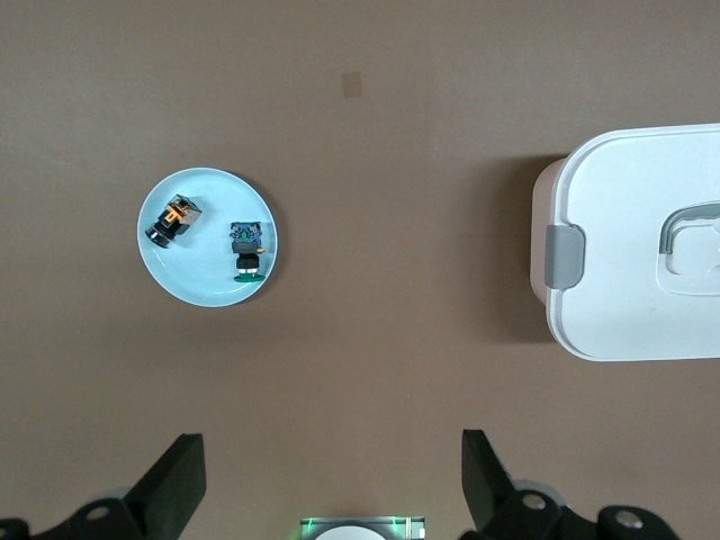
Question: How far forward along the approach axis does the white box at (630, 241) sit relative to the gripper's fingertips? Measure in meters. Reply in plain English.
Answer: Looking down the gripper's axis, the fingertips are behind the white box at (630, 241) by 0.270 m.

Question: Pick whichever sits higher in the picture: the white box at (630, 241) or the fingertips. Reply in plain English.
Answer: In the picture, the white box at (630, 241) appears higher than the fingertips.

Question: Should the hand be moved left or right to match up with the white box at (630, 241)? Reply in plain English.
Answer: The white box at (630, 241) lies to the gripper's right.

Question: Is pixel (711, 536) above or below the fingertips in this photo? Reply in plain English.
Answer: In the photo, pixel (711, 536) is below the fingertips.

